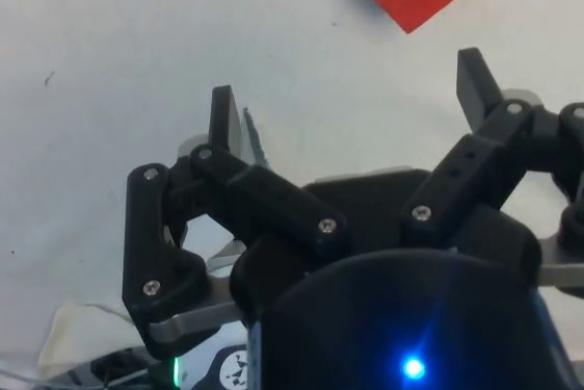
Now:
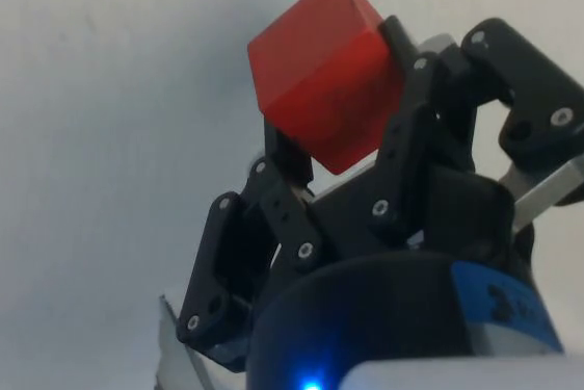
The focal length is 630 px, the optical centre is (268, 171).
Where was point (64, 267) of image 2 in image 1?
[164, 65]
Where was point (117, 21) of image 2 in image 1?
out of view
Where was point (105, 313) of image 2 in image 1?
[193, 119]
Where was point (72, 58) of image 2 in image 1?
out of view
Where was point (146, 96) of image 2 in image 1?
out of view
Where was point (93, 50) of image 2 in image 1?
out of view
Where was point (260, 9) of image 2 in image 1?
out of view
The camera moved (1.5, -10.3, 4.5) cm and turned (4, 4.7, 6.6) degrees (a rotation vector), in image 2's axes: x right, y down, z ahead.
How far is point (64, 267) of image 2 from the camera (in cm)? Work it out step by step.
In image 1: (164, 65)
Lens distortion: small
With the camera's turn undone = (164, 65) rotated by (-4, -4.7, -6.6) degrees = (102, 124)
Shift in y = 124 - 267 = -143 px
Pixels from centre = 124 - 171 = -47 px
Depth = (focal length * move down - pixels from centre * move ahead) / shift = (630 * (-10.3) - (-47) * 4.5) / (-143) = (-6489 - (-211.5)) / (-143) = -6277.5 / (-143) = 43.9 cm
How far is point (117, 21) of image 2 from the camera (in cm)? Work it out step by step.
In image 1: out of view, so can't triangulate
Depth ≈ 34.4 cm
